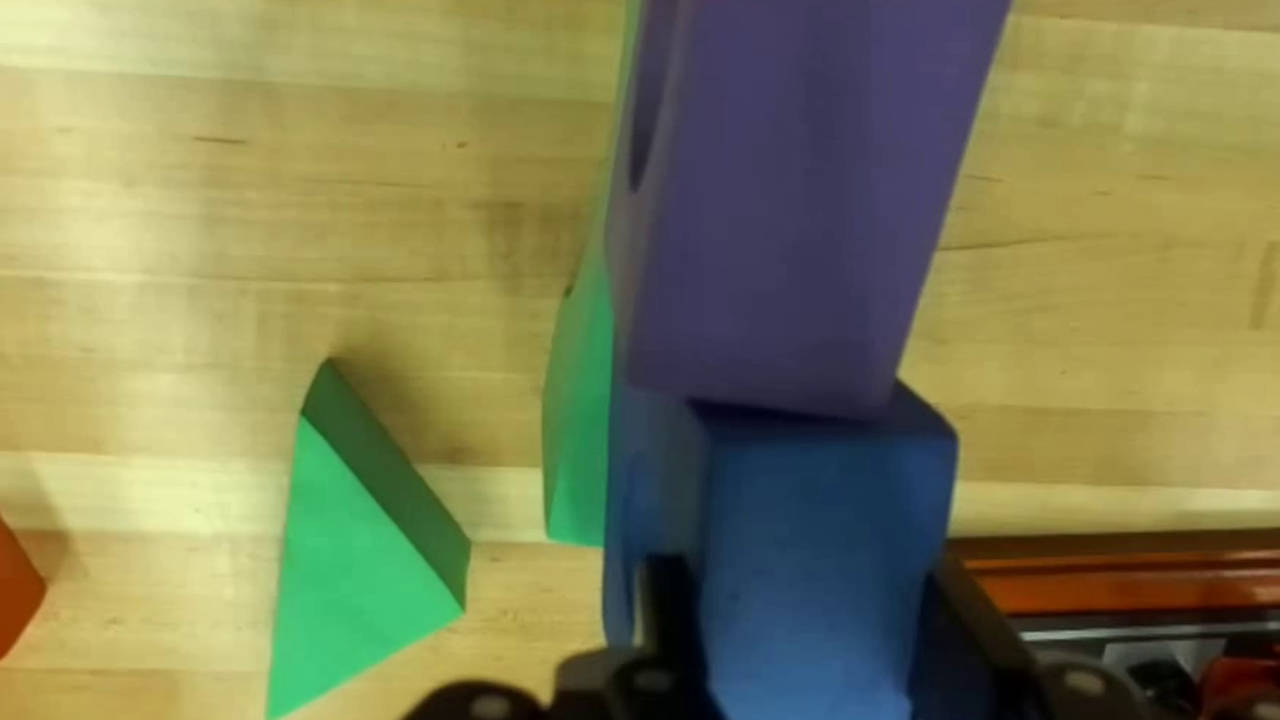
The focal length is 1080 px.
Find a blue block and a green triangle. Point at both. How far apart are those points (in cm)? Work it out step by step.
Blue block: pixel (796, 501), depth ≈ 14.6 cm
Green triangle: pixel (371, 586), depth ≈ 29.4 cm
Difference across the image ≈ 9.3 cm
Depth difference = 29.4 - 14.6 = 14.8 cm
Straight-line distance = √(difference across the image² + depth difference²) = √(9.3² + 14.8²) = 17.5 cm
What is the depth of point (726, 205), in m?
0.13
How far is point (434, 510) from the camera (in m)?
0.32
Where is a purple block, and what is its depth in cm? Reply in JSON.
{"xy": [804, 89], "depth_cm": 12.4}
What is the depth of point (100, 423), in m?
0.31
